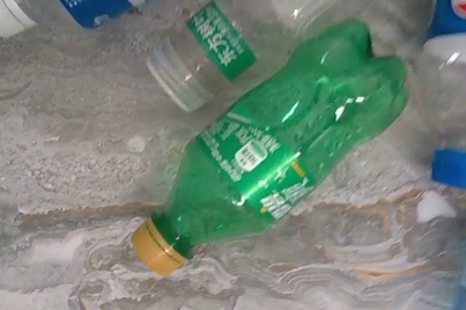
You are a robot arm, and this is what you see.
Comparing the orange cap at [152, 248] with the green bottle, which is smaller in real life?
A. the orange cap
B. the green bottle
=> A. the orange cap
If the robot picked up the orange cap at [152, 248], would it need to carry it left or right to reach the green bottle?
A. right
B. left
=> A. right
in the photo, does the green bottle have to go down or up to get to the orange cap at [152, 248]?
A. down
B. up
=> A. down
